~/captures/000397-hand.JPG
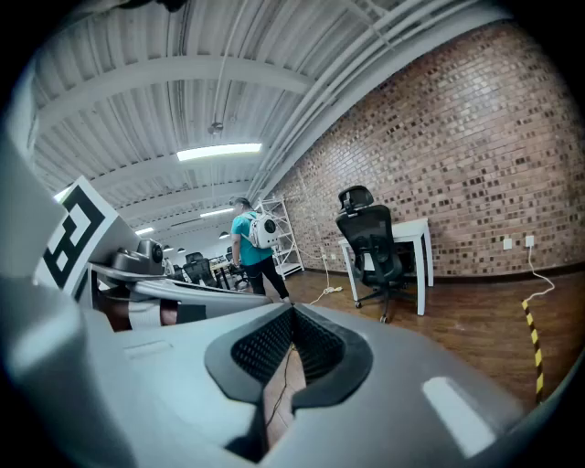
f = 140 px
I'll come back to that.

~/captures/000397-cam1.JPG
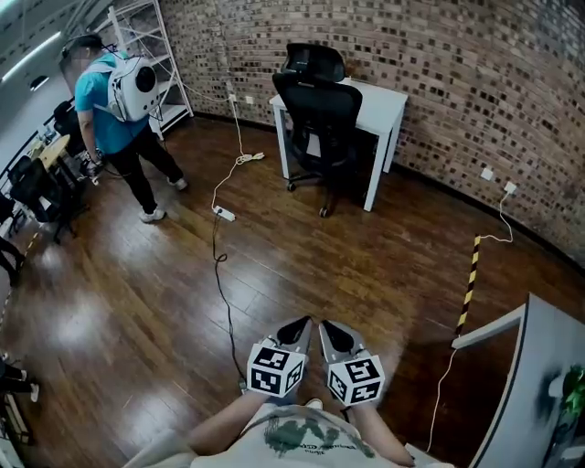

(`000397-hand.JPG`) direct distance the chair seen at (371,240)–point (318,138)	1.89 m
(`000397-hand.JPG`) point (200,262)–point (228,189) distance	2.39 m
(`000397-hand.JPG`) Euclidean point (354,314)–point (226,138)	3.25 m
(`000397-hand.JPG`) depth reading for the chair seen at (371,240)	1.09 m
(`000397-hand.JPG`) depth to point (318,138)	1.97 m
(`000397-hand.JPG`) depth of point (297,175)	2.68 m
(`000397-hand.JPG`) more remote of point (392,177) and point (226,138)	point (226,138)
